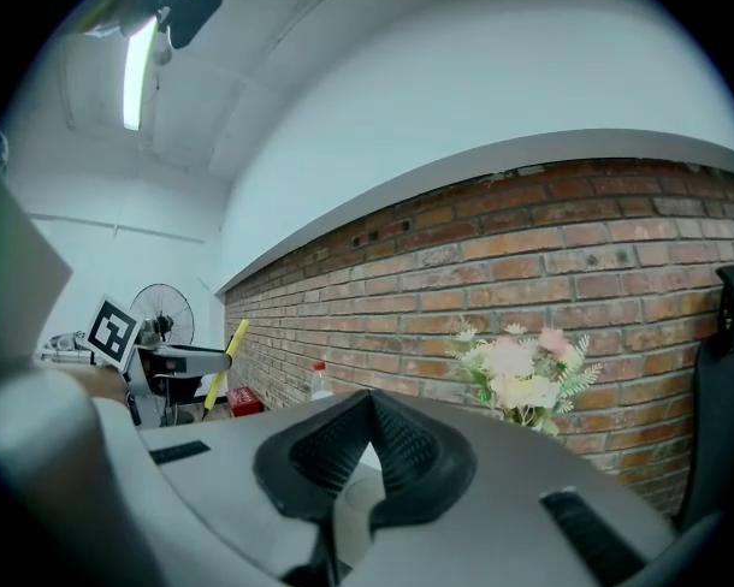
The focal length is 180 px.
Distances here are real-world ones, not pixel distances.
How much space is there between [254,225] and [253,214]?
13.3 centimetres

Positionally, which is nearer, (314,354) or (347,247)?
(347,247)

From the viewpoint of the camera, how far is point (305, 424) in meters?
0.068

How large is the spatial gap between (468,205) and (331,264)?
0.509m

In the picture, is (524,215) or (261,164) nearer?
(524,215)

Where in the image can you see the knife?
(213, 392)

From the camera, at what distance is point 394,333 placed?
0.501 metres

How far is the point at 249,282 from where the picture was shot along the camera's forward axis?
1356 mm

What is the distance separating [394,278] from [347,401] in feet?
1.466

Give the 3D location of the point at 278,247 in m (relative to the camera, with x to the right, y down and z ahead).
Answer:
(-0.399, -0.209, 0.768)

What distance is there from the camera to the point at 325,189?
54.3 cm

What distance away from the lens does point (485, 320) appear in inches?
14.09

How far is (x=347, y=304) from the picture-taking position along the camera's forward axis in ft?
2.051

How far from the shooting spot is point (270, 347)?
0.998 metres

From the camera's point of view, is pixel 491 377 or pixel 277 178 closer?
pixel 491 377

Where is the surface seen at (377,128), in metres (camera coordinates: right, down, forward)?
(0.026, -0.489, 0.430)

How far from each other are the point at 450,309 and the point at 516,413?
0.274m

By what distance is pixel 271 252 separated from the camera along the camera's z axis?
0.815 meters
